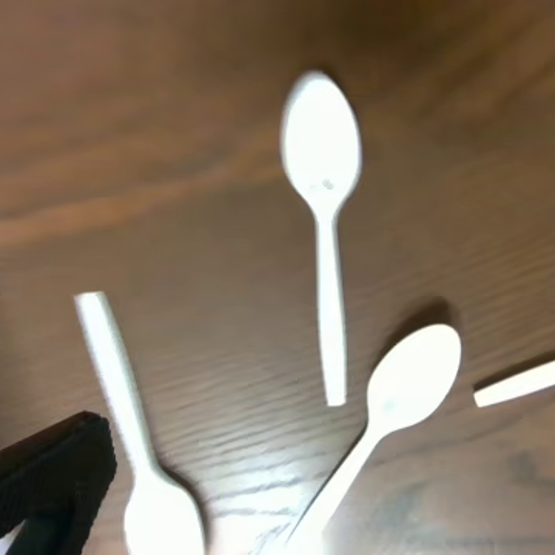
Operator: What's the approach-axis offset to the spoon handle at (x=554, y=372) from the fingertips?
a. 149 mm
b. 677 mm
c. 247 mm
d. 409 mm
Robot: a.
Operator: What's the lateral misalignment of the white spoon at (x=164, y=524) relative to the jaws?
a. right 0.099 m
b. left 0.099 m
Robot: b.
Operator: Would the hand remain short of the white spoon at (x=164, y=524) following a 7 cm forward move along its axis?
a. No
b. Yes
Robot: b.
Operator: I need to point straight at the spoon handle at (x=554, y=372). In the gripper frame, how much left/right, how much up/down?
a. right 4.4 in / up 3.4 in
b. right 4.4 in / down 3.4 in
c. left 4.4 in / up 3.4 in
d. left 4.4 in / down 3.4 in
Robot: b.
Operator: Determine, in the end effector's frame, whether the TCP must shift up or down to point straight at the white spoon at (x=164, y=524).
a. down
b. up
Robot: a.
